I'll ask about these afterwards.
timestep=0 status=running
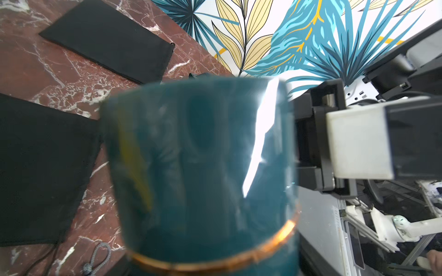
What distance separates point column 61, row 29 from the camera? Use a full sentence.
The camera sees point column 61, row 29 at a depth of 35.6 cm.

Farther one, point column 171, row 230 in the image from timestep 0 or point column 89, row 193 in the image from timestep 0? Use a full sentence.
Of the pair point column 171, row 230 in the image from timestep 0 and point column 89, row 193 in the image from timestep 0, the one farther out is point column 89, row 193 in the image from timestep 0.

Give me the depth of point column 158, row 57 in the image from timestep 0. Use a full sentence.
The z-distance from the camera to point column 158, row 57 in the image from timestep 0 is 48.2 cm.

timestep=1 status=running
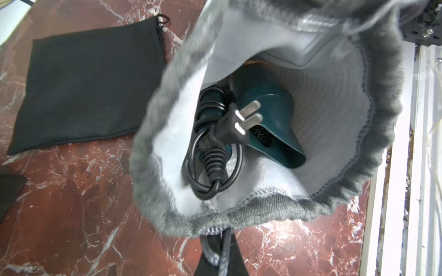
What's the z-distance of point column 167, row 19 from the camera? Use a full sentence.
From where the picture was taken, point column 167, row 19 is about 30.7 cm away.

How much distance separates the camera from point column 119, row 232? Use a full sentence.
In camera coordinates, point column 119, row 232 has a depth of 22.7 cm.

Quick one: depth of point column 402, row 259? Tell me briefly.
Point column 402, row 259 sits 21.1 cm from the camera.

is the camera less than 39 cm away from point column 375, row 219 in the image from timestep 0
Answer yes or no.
no

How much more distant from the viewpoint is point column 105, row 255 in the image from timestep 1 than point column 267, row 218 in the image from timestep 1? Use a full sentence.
From the viewpoint, point column 105, row 255 in the image from timestep 1 is farther than point column 267, row 218 in the image from timestep 1 by approximately 14.0 cm.

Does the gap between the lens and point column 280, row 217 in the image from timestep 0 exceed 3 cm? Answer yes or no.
yes

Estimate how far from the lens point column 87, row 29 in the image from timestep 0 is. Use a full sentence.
Looking through the camera, point column 87, row 29 in the image from timestep 0 is about 39.0 cm away.

